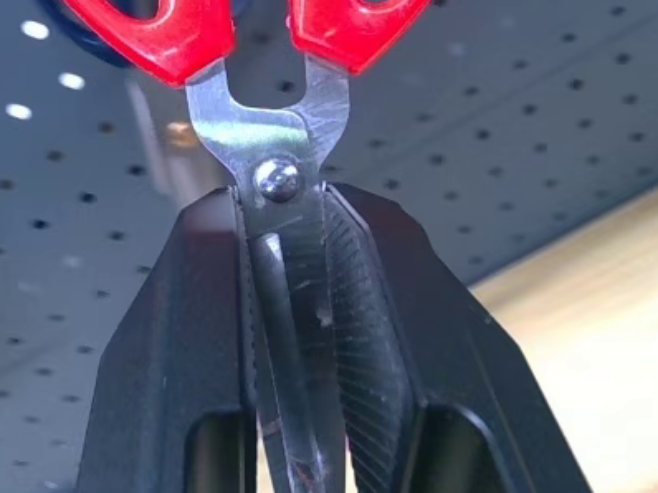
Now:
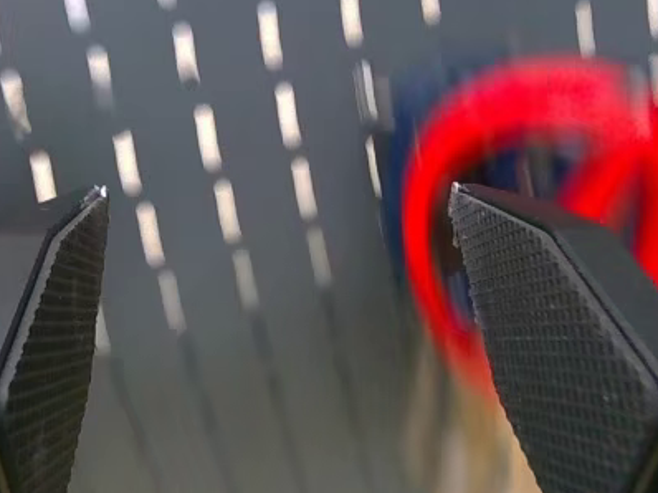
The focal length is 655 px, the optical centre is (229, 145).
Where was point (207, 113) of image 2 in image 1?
out of view
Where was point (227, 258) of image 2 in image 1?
out of view
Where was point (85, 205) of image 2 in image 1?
on the gripper
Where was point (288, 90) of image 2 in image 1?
out of view
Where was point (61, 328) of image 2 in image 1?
on the gripper
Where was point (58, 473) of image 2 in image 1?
on the gripper
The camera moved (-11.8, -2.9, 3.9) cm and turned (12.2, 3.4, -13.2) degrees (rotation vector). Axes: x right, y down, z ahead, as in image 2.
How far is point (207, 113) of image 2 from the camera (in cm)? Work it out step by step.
In image 1: out of view, so can't triangulate
Depth by eye ≈ 16.4 cm
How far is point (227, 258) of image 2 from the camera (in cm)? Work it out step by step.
In image 1: out of view, so can't triangulate
Depth by eye ≈ 17.3 cm
